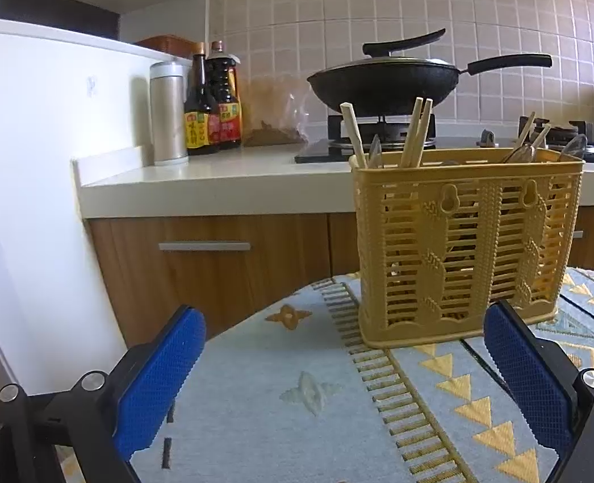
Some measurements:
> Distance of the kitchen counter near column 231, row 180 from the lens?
43.2 cm
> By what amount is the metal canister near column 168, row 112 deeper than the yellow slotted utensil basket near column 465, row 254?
38.1 cm
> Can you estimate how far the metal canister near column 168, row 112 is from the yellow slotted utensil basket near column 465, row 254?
59.4 cm
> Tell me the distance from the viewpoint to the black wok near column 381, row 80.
54.1 cm
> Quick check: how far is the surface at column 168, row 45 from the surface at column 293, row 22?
36.6 cm
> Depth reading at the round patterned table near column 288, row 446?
19.2 cm
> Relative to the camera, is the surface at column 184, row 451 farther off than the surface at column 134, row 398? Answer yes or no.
yes
